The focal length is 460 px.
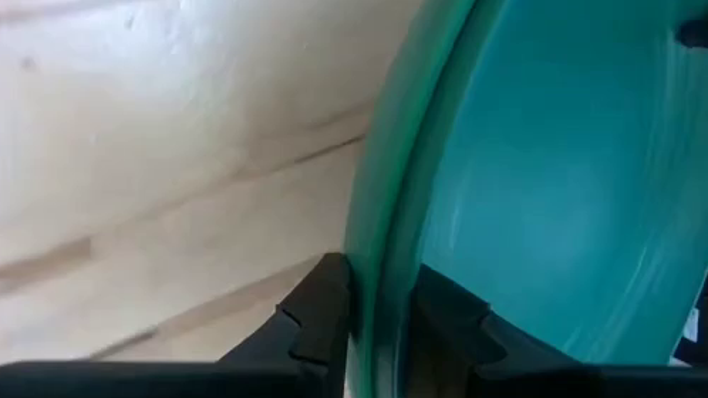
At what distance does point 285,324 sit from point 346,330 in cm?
1.2

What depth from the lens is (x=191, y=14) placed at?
16.3 centimetres

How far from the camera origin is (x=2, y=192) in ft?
0.47

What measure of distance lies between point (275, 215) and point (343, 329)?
13.3 centimetres

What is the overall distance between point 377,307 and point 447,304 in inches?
0.66

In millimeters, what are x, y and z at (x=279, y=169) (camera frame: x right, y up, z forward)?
(-32, 13, 196)

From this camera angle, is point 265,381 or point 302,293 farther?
point 302,293

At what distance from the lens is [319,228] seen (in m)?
0.21

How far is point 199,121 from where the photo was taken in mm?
174

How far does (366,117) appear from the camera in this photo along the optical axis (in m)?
0.21

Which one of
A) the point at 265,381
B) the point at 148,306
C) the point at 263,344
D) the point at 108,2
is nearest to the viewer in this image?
the point at 265,381

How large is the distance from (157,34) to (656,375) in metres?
0.17

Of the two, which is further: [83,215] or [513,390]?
[83,215]

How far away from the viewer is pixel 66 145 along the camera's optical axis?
0.15 m

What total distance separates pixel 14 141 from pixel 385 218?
13.3 cm

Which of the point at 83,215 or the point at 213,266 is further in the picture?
the point at 213,266

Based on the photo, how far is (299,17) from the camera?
18.5 centimetres

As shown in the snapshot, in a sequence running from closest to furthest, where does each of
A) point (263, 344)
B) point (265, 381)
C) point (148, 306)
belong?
point (265, 381)
point (263, 344)
point (148, 306)

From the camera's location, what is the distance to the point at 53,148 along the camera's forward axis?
14.9 centimetres

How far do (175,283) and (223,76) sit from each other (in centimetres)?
8.5

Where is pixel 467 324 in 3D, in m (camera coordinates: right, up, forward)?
(0.016, -0.018, 0.068)

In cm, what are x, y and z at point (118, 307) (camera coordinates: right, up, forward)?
(-9.2, -4.2, 17.3)

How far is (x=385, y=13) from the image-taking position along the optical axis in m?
0.21
